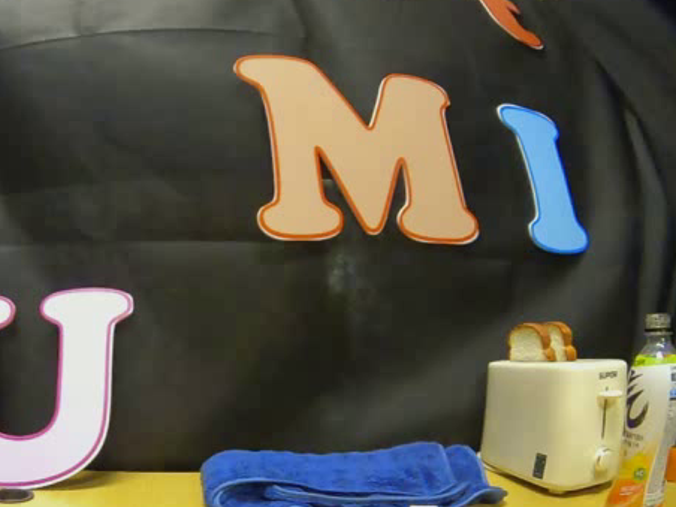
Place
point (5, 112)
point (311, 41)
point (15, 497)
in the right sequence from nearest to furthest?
point (15, 497)
point (5, 112)
point (311, 41)

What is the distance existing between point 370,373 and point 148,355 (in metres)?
0.364

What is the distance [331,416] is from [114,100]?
696 millimetres

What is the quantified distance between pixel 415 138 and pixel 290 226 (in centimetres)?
32.6

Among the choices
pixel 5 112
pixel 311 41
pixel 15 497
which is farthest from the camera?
pixel 311 41

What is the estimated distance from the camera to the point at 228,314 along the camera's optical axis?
71.4cm

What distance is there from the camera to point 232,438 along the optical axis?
68.8cm

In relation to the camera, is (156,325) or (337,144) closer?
(156,325)

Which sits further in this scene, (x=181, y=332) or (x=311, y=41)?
(x=311, y=41)

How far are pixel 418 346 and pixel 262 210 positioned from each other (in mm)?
360

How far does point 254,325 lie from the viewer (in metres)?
0.724

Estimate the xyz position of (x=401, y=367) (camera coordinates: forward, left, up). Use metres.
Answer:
(0.797, -0.116, -0.204)

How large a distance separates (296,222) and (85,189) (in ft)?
1.126

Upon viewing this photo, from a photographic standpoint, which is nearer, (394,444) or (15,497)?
(15,497)

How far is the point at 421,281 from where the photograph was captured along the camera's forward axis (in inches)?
32.60

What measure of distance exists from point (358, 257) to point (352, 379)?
21.8cm

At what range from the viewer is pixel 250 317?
0.723 metres

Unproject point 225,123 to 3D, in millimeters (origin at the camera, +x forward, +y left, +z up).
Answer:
(766, 166, 247)

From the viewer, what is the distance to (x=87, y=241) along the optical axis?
2.240ft

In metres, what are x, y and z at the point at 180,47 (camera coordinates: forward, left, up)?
(0.774, 0.228, 0.432)

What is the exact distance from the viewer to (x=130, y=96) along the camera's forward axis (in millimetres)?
735

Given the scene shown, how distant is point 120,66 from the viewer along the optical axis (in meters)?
0.742

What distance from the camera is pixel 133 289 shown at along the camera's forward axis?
68.3cm
